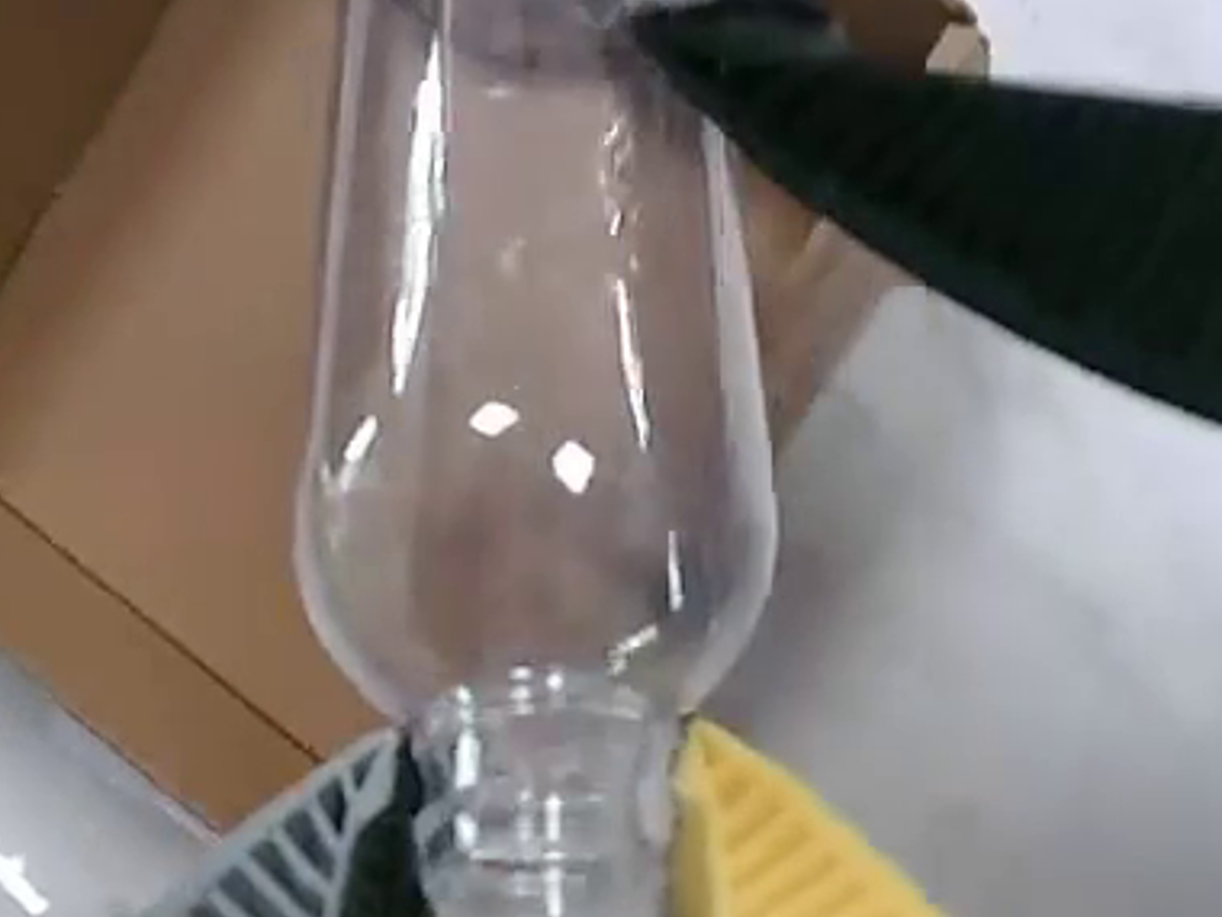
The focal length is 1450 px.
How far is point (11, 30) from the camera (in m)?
0.264
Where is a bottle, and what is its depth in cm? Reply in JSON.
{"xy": [535, 519], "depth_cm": 11.3}
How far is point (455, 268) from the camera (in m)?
0.121
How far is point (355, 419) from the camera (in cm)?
12.1
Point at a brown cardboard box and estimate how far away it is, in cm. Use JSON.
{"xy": [11, 326], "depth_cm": 29.9}
